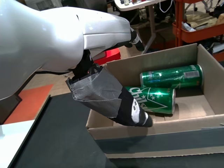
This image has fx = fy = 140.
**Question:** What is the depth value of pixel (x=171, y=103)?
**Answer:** The depth is 352 mm.

